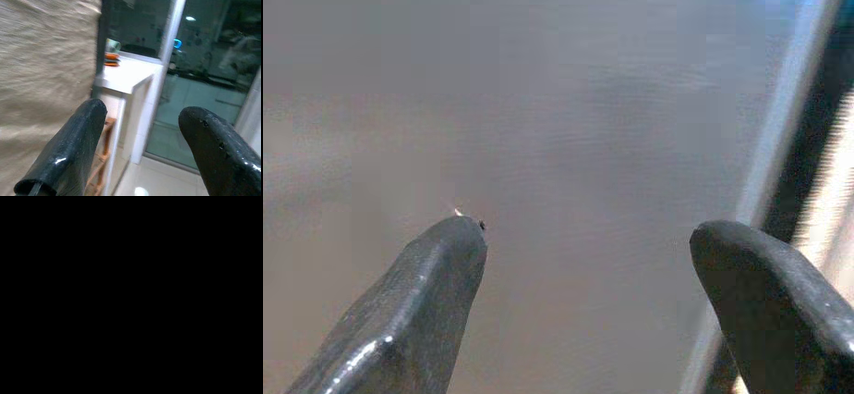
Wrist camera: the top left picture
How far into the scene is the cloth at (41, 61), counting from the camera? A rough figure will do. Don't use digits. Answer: twenty-six centimetres
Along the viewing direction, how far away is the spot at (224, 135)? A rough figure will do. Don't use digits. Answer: six centimetres
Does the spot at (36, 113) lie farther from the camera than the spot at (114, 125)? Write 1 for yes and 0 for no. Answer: 0
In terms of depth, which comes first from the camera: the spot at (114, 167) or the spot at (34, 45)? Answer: the spot at (34, 45)
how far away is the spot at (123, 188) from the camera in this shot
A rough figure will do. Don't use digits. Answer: ninety-nine centimetres
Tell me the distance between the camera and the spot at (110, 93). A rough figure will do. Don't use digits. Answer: sixty-seven centimetres
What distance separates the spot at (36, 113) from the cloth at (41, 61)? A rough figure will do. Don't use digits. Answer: nine centimetres
